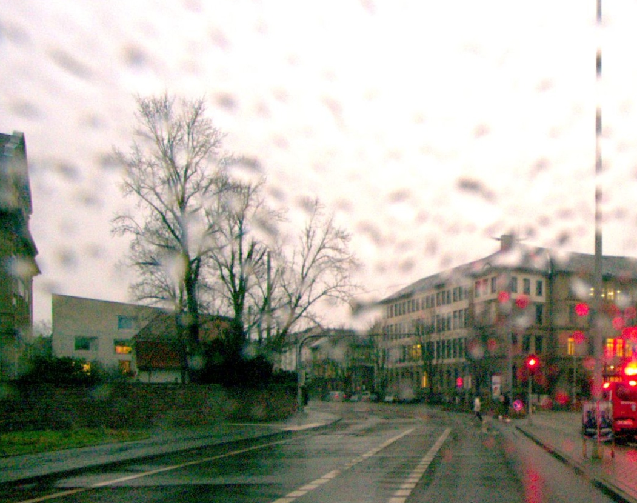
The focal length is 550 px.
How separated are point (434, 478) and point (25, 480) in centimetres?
850

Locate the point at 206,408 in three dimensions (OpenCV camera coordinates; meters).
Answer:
(-6.06, 8.74, 32.71)

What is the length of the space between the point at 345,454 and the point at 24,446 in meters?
9.58

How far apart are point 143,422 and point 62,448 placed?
11917 millimetres

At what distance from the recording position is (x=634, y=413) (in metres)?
15.0

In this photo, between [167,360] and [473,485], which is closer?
[473,485]

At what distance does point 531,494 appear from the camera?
7.94 meters

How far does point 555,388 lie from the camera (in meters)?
65.5

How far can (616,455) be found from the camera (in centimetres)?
1219

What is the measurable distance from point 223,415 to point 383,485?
2508 cm

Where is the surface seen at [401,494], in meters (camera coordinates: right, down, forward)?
(1.34, 4.03, 8.81)

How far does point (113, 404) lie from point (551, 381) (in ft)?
185

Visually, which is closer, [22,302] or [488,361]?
[22,302]

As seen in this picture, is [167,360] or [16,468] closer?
[16,468]

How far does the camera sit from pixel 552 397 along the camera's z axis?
65830mm

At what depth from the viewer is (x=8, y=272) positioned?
163 feet

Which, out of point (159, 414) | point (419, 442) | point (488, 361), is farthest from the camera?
point (488, 361)

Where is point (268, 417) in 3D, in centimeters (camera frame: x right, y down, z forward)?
(-317, 1077, 3742)

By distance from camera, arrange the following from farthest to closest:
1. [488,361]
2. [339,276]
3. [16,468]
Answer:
[488,361] > [339,276] > [16,468]

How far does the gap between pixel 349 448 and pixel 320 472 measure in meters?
5.04

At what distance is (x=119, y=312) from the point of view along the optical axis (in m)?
90.2

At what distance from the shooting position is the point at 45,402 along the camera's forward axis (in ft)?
90.2

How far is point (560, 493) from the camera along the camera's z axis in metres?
7.84
